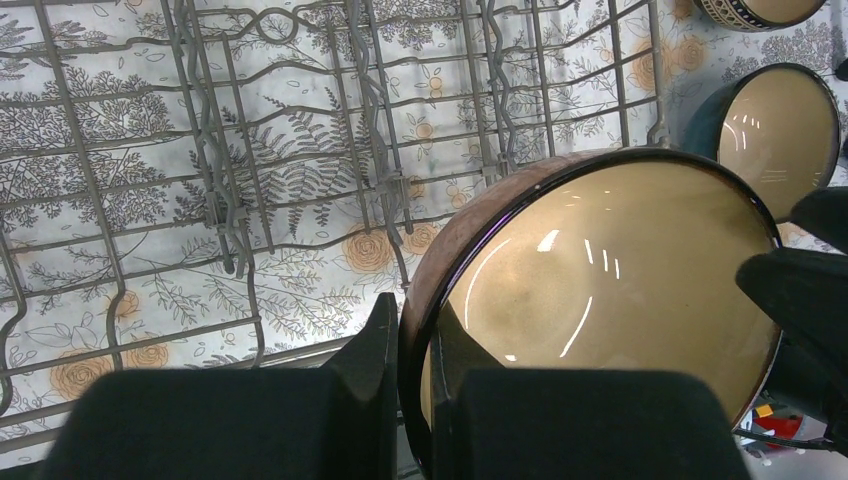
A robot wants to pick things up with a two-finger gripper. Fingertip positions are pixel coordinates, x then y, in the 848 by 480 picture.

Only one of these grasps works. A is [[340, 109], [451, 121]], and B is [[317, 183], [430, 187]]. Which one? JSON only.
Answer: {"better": "B", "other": "slips"}

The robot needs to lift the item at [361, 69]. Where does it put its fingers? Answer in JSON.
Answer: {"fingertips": [[329, 173], [369, 159]]}

